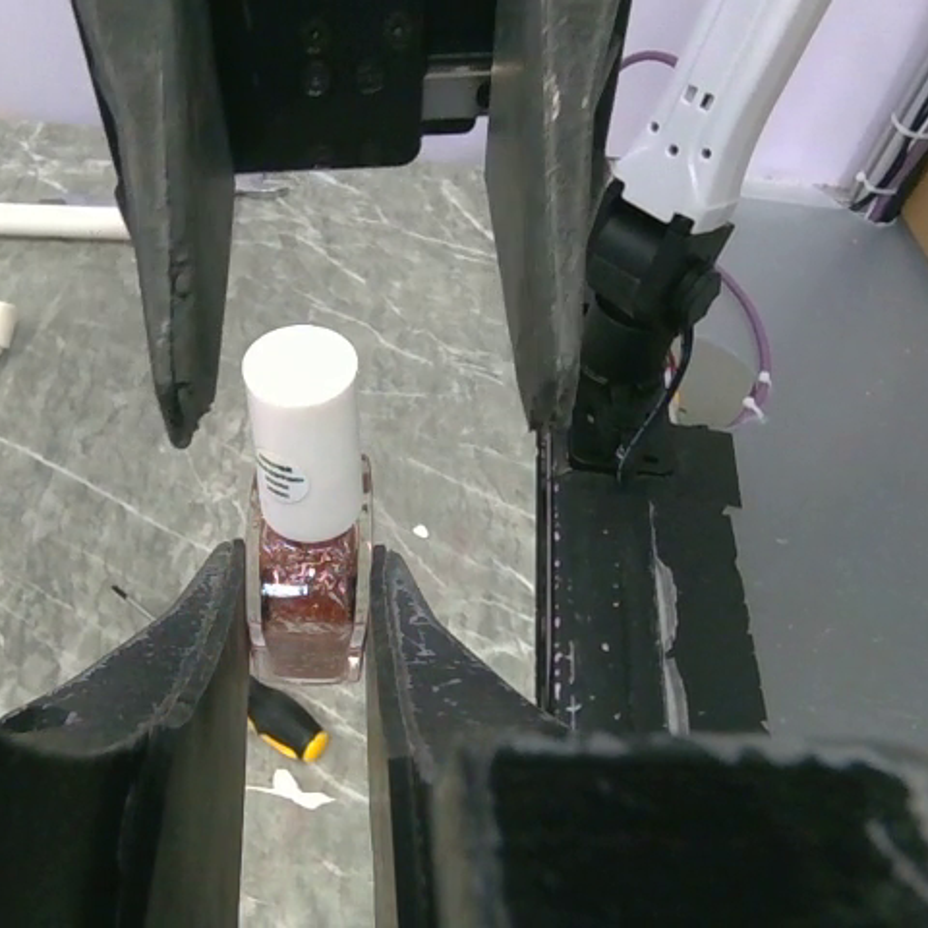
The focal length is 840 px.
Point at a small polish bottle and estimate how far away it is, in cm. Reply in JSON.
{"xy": [312, 478], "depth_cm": 11.7}
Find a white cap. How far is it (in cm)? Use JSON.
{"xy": [302, 358], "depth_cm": 11.0}
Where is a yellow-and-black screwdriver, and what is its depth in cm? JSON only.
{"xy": [290, 729], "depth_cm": 42.3}
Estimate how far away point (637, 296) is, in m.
0.510
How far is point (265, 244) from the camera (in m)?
0.704
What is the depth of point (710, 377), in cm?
61.2
